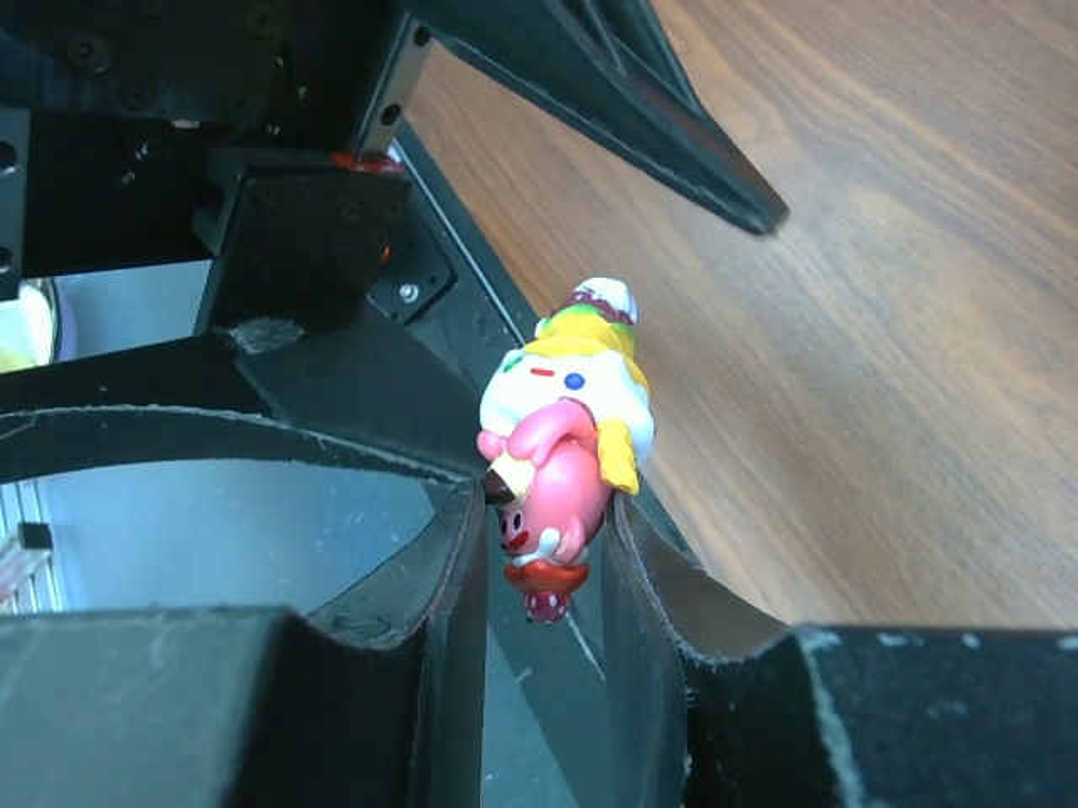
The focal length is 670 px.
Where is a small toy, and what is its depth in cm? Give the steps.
Pixel: (566, 425)
Opposite edges: (492, 463), (652, 438)
Apparent size = √((652 - 492)² + (463 - 438)²) = 162 px
Physical size ≈ 3.5 cm
Distance = focal length × physical size / apparent size = 670 × 3.5 / 162 = 14.5 cm
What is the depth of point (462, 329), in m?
0.469
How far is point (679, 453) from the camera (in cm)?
38.2
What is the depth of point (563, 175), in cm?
45.6
